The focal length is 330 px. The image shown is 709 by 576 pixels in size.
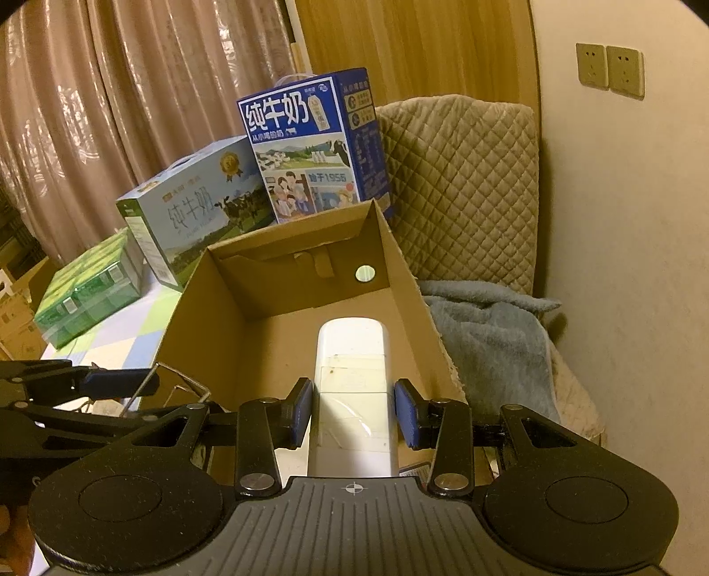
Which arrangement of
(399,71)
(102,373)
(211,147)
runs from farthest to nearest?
(211,147)
(399,71)
(102,373)

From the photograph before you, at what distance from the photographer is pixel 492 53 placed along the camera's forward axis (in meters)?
0.50

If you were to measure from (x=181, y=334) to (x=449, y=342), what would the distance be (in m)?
0.49

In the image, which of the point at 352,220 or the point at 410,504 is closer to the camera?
the point at 410,504

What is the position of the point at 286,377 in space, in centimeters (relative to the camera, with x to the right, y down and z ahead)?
(-7.7, 8.1, 36.5)

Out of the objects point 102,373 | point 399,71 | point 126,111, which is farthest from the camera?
point 126,111

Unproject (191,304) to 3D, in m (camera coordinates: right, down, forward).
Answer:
(-0.166, -0.001, 0.310)

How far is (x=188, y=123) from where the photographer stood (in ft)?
3.94

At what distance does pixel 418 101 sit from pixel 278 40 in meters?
0.96

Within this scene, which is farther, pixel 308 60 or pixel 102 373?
pixel 308 60

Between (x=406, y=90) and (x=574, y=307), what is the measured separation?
0.64 metres

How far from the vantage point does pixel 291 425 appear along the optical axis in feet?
0.31

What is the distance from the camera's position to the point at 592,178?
0.51 metres

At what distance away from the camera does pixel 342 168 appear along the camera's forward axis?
0.49 m

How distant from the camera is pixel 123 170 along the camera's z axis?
1.23 m

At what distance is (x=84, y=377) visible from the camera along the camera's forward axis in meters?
0.15

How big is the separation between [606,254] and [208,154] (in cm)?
81.3

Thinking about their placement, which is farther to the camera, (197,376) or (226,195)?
(226,195)

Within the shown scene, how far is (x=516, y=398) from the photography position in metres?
0.56

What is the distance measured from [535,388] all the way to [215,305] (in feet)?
1.91

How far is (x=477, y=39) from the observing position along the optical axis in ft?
1.58

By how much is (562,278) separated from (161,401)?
2.845 feet

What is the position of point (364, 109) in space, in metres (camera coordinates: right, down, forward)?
(0.016, -0.308, 0.455)
